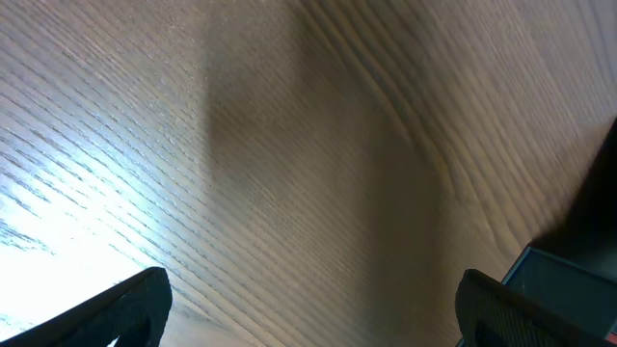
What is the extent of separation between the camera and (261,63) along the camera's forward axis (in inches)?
7.45

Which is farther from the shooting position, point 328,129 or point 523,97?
point 523,97

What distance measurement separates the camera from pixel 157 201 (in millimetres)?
183

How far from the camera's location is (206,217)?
0.194 meters

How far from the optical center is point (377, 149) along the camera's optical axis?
226 millimetres

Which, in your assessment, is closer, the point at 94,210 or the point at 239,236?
the point at 94,210

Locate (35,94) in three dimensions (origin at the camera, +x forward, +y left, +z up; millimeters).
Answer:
(155, 138, 40)

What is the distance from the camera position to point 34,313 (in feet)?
0.562

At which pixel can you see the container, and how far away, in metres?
(569,290), 0.253 metres

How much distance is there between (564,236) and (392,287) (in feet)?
0.675

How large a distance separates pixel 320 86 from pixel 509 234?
22.8 centimetres

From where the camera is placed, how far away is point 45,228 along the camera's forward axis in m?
0.166

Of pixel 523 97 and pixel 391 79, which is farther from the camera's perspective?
pixel 523 97

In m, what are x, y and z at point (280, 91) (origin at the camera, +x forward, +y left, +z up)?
(0.196, 0.020, 0.052)

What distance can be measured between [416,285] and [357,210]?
0.092 meters

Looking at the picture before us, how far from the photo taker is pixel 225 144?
0.624 ft

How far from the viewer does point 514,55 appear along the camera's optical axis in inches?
10.04

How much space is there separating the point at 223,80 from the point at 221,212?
80mm
